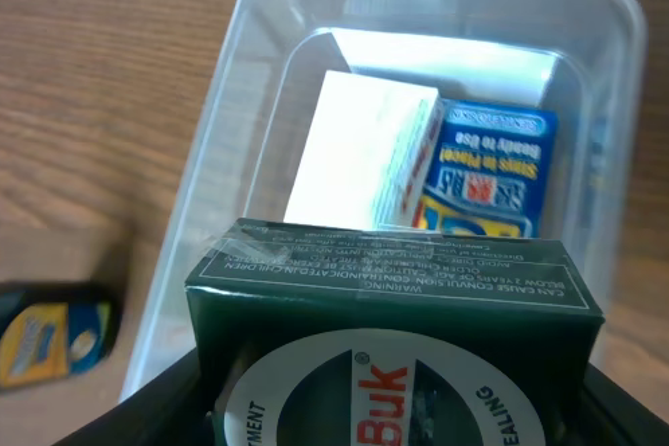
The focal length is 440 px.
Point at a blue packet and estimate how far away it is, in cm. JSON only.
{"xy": [485, 187], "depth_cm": 19.0}
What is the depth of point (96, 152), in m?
0.27
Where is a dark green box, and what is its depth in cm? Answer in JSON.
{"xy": [290, 281], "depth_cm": 6.7}
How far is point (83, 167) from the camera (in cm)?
27.3
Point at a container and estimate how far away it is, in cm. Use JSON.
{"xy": [520, 38], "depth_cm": 15.5}
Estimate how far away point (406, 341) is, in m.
0.07
